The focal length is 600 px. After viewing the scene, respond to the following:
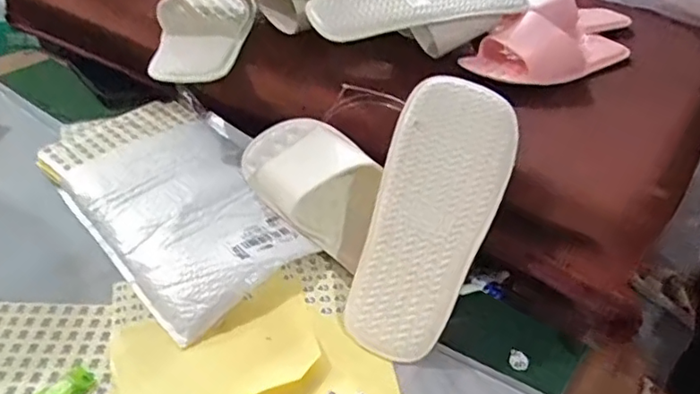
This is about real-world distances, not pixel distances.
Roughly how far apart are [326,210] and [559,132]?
0.274m

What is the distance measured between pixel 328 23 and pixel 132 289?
35.9cm

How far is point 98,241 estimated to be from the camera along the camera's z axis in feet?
1.973

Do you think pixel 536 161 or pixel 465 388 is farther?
pixel 536 161

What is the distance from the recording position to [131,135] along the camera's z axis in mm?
706

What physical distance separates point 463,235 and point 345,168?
0.457ft

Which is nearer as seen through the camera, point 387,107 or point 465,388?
point 465,388

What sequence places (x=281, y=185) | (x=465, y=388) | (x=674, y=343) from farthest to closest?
(x=674, y=343) → (x=281, y=185) → (x=465, y=388)

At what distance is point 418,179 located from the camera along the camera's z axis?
529 millimetres

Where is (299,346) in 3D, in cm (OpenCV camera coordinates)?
(-4.3, 12.7, 50.6)

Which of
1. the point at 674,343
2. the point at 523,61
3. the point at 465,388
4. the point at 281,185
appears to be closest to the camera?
the point at 465,388

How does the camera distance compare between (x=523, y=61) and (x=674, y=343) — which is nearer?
(x=523, y=61)

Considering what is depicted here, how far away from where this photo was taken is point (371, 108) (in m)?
0.605

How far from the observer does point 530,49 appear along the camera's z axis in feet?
2.222

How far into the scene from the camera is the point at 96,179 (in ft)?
2.109

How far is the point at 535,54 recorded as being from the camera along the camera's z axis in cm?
67.9

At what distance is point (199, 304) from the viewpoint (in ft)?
1.719

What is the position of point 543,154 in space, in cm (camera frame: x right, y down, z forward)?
(21.0, -4.6, 64.5)

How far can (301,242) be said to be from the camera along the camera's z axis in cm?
57.9

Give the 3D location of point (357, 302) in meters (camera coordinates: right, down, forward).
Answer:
(0.007, 0.091, 0.516)

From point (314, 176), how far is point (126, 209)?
0.650 feet

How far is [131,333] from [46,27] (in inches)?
23.50

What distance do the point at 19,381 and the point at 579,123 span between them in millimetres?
592
